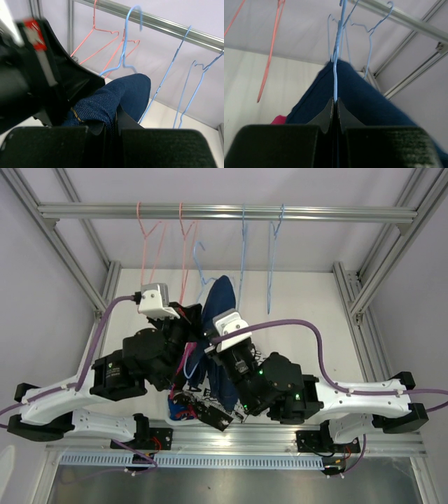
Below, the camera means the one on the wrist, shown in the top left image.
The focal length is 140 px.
How far is the denim trousers at [115, 94] from where the picture was taken? A rough figure will do.
Answer:
It's about 12 centimeters away.
How far is pixel [200, 52] from where the picture was taken? A rough figure will do.
Answer:
It's about 64 centimeters away.
How far is pixel [203, 76] from where the picture was taken? A rough figure will do.
Answer:
It's about 69 centimeters away.
How far is pixel [63, 19] from where the picture was taken? A rough figure will do.
Answer:
It's about 80 centimeters away.
How far is pixel [58, 74] from where the picture was taken? A rough figure will do.
Answer:
It's about 11 centimeters away.
